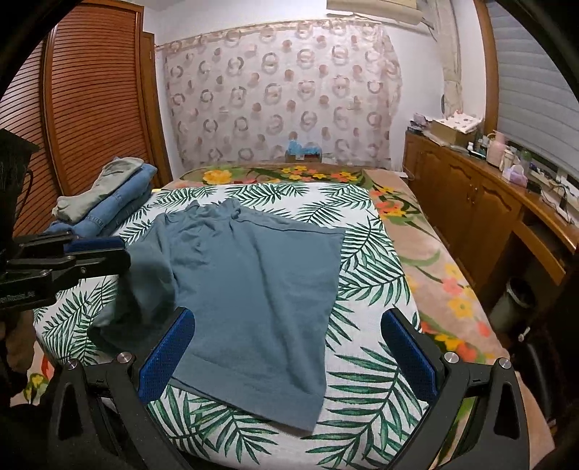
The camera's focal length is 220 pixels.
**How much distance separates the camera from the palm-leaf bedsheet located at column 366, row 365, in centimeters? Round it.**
Approximately 17 cm.

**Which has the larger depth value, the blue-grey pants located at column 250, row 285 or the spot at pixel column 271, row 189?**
Probably the spot at pixel column 271, row 189.

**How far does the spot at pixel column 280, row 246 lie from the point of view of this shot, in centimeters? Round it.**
Around 30 cm.

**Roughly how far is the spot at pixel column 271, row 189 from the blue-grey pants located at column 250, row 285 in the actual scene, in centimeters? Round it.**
Best guess: 24 cm.

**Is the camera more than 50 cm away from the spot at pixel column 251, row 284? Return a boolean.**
false

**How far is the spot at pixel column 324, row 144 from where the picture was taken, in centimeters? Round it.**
It's 188 cm away.

